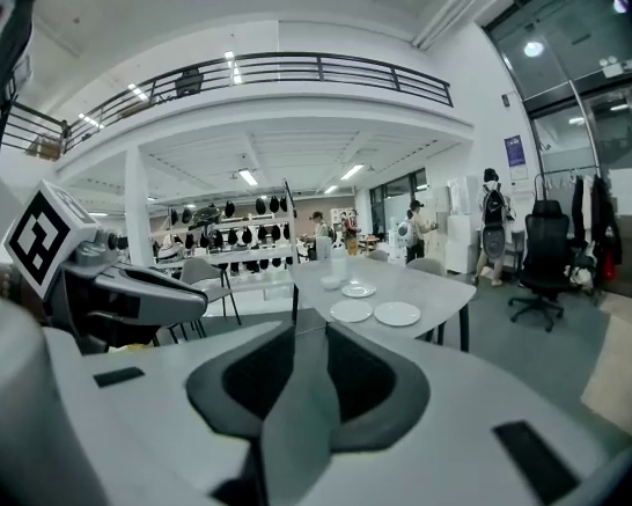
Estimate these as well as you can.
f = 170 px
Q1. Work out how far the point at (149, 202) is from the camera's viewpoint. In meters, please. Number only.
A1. 1.6

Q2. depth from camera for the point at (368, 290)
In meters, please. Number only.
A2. 0.8

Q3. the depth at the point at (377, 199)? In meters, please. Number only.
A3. 5.1

